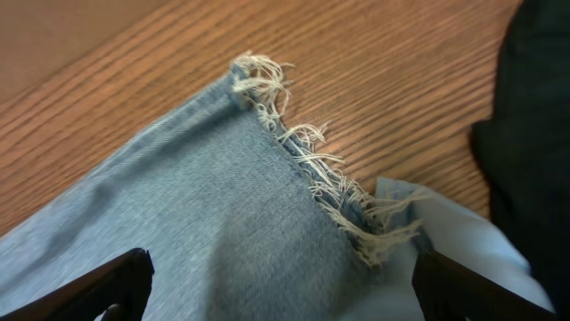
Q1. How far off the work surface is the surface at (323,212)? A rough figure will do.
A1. 0.00 metres.

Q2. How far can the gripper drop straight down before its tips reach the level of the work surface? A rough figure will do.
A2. 0.05 metres.

